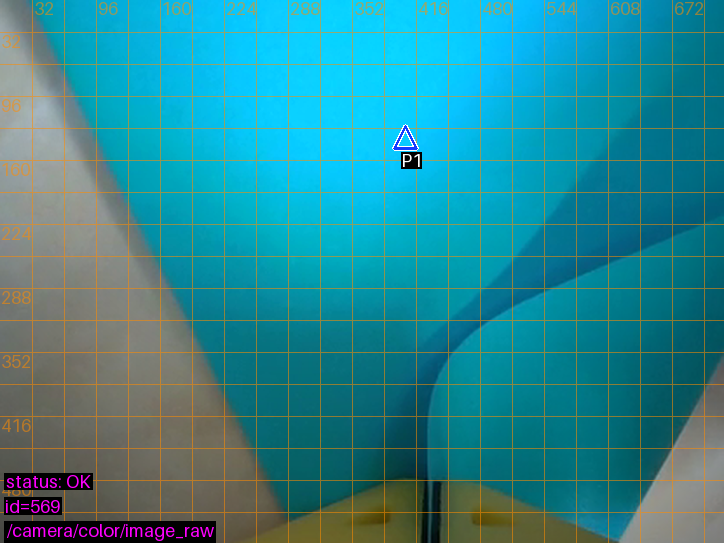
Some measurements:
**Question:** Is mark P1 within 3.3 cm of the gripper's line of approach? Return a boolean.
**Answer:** False

